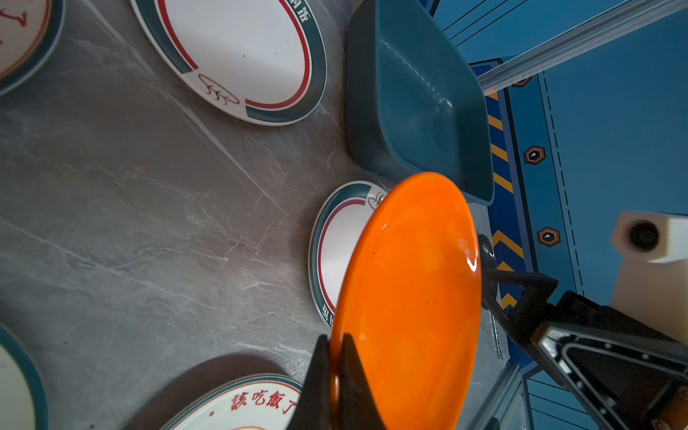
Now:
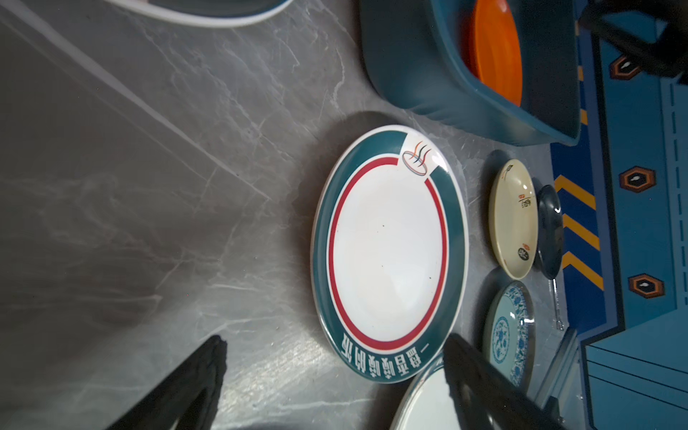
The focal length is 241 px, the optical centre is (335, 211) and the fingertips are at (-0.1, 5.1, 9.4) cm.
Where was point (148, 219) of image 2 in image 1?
[227, 216]
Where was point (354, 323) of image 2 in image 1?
[329, 299]
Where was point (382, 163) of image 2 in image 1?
[355, 202]
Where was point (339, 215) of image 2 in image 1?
[326, 230]
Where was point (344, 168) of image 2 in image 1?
[331, 203]
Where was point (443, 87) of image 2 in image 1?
[392, 165]
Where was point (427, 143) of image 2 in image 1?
[384, 193]
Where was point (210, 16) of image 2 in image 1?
[270, 121]
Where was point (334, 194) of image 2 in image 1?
[324, 217]
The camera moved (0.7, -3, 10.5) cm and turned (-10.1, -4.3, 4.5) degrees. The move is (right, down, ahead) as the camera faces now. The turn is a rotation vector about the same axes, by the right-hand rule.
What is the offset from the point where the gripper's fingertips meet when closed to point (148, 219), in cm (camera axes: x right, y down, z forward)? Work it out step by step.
Match in image 1: (227, 216)
Lens distortion: small
Corrected for the turn = (227, 216) rotated by (10.1, 4.3, -4.5) degrees = (246, 181)
Shift in x = 246 - 148 = 98 px
Pixels from centre = 246 - 335 = -89 px
Depth = (focal length * move right - pixels from centre * move ahead) / shift = (241 * 0.7 - (-89) * 10.5) / 98 = (168.7 - (-934.5)) / 98 = 1103.2 / 98 = 11.3 cm
Right of the camera = (x - centre x) * depth / focal length = (148 - 335) * 11.3 / 241 = -8.8 cm
Down from the camera = (y - centre y) * depth / focal length = (219 - 211) * 11.3 / 241 = 0.4 cm
Offset = (right, down, depth) - fingertips = (-8.8, 0.4, 11.3) - (-0.1, 5.1, 9.4) = (-8.7, -4.7, 1.9) cm
Between the fingers? no
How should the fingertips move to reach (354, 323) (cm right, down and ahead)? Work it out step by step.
Match in image 1: (329, 299)
Lens distortion: small
Corrected for the turn = (329, 299) rotated by (10.1, 4.3, -4.5) degrees = (352, 253)
Shift in y = 253 - 323 = -70 px
Pixels from centre = 253 - 211 = 42 px
Depth = (focal length * move down - pixels from centre * move ahead) / shift = (241 * (-3) - 42 * 10.5) / (-70) = (-723 - 441) / (-70) = -1164 / (-70) = 16.6 cm
Right of the camera: about 1.3 cm
Down from the camera: about 7.3 cm
Offset = (right, down, depth) - fingertips = (1.3, 7.3, 16.6) - (-0.1, 5.1, 9.4) = (1.4, 2.2, 7.2) cm
Between the fingers? no
